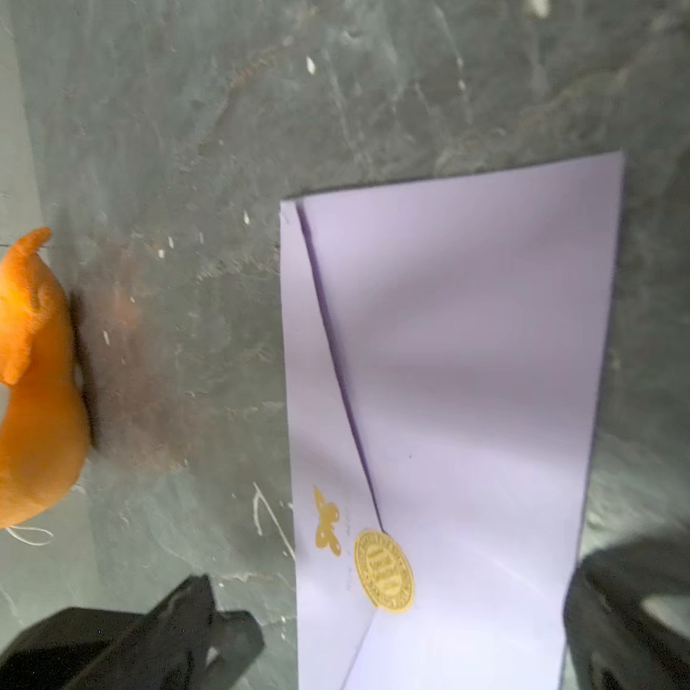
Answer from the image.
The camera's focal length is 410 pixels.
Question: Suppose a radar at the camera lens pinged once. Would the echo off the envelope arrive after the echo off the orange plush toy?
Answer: no

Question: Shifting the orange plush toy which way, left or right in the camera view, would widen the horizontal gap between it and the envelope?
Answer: left

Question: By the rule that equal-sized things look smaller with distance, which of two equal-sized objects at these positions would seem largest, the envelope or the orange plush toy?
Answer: the envelope

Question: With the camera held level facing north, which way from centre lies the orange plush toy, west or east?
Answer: west

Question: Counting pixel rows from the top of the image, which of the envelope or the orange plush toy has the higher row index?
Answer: the orange plush toy

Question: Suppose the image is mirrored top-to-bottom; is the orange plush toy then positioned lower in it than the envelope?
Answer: no

